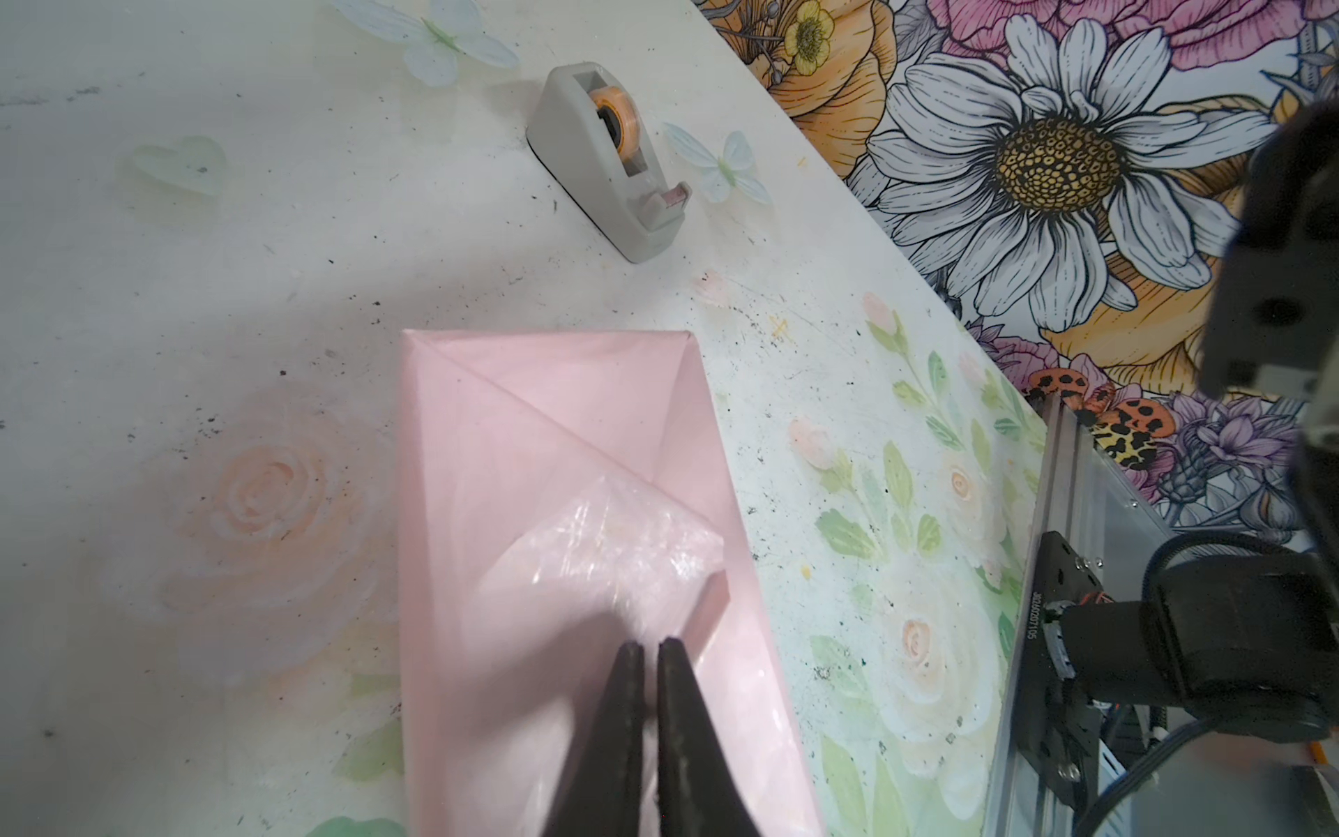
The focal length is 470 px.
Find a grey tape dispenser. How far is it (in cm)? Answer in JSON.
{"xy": [588, 141], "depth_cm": 29.9}
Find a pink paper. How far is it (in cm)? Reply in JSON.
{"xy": [569, 510], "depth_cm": 10.2}
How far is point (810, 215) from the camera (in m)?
0.466
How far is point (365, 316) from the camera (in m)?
0.232
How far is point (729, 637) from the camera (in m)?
0.106
